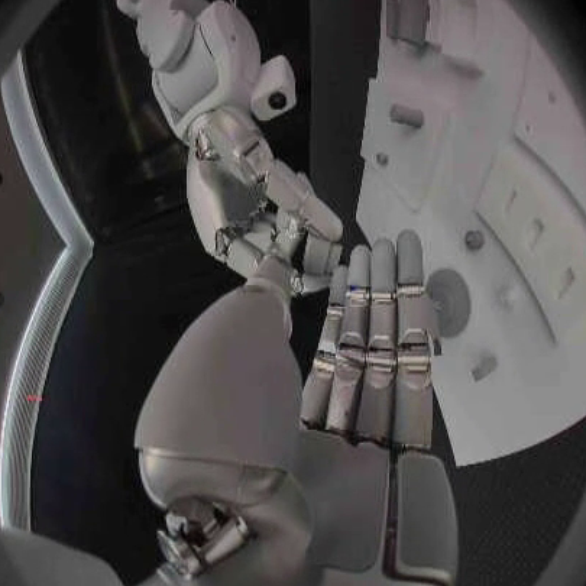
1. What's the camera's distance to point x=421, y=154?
6.7 in
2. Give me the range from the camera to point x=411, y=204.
8.3 in
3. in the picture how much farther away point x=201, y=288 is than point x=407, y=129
27.5 in
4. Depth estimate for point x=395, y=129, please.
7.8 in
